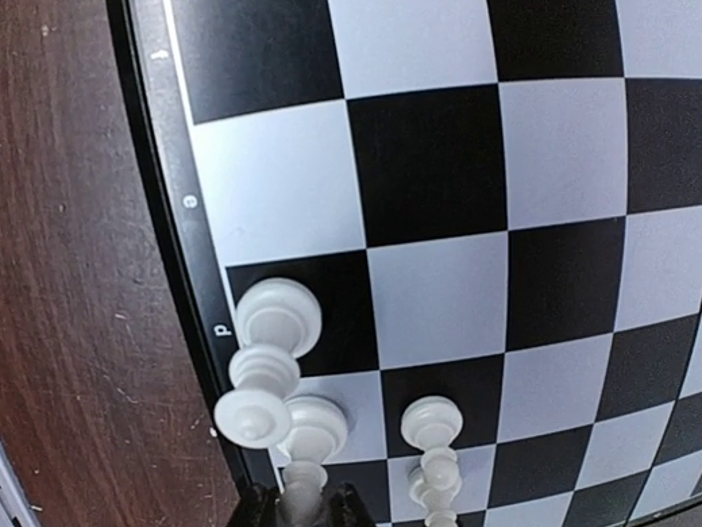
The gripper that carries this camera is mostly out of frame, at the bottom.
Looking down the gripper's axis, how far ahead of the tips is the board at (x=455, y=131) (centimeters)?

~2.6 cm

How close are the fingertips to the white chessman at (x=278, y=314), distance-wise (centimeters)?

~4.3 cm

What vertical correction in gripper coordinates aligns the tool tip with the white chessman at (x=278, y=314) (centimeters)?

3.9 cm up

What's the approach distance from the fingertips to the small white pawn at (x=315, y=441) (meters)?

~0.015 m

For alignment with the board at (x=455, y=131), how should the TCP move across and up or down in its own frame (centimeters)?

3.1 cm to the right, 7.5 cm up

